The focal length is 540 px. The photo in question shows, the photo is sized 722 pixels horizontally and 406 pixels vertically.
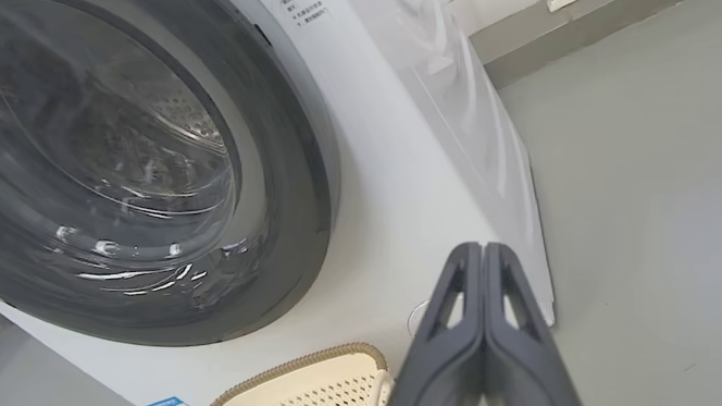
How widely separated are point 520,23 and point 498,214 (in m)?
0.710

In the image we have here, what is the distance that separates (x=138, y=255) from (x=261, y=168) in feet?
0.731

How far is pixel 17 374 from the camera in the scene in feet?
4.703

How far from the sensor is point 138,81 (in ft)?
1.685

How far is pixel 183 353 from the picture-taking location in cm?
70.0

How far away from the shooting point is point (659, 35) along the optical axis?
35.84 inches

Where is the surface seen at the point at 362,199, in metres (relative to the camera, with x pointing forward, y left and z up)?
(0.521, -0.003, 0.004)

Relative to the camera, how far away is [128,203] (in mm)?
618

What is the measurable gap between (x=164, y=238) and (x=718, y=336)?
56.9 centimetres

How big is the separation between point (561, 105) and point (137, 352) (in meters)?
0.759

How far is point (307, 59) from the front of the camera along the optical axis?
17.42 inches

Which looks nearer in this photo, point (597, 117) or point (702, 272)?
point (702, 272)

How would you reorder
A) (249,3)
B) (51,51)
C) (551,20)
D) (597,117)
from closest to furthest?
(249,3) < (51,51) < (597,117) < (551,20)

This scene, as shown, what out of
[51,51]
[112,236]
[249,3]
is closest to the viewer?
[249,3]

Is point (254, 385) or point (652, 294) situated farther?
point (254, 385)

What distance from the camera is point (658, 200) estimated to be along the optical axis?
0.640m

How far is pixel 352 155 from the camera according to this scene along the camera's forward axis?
0.492 meters

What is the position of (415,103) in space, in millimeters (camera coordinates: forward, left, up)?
(452, -47, 84)

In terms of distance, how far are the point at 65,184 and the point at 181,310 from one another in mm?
182

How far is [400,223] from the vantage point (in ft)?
1.740

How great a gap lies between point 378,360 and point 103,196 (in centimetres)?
33.7

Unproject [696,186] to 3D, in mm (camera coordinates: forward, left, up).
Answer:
(615, -422, 18)

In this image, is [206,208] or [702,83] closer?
[206,208]
